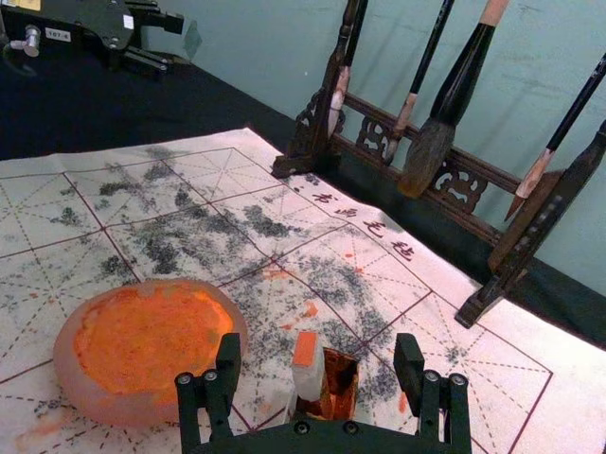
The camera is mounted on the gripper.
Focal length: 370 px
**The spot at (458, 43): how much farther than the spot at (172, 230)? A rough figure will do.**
By about 9 cm.

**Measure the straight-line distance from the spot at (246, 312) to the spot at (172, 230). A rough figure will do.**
Close to 11 cm.

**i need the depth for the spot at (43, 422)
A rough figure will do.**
Depth: 18 cm.

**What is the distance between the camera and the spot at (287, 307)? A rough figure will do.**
27 cm from the camera.

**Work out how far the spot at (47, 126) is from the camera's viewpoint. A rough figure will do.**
About 42 cm from the camera.

